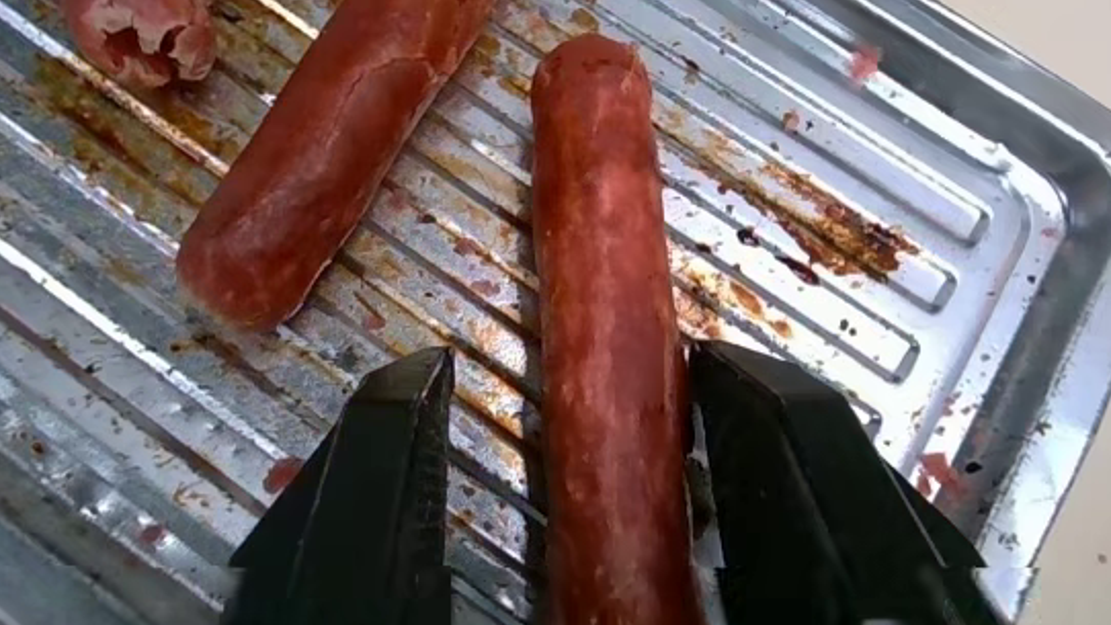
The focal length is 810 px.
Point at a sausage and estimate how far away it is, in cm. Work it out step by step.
Position in the image: (599, 429)
Edge pixels: (542, 417), (687, 412)
Size in the image = √((687 - 542)² + (417 - 412)²) = 145 px
Actual size ≈ 1.8 cm
Depth = focal length · actual size / size in the image = 810 · 1.8 / 145 = 10.1 cm
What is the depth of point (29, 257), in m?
0.108
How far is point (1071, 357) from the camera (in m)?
0.119
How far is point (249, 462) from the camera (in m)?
0.103
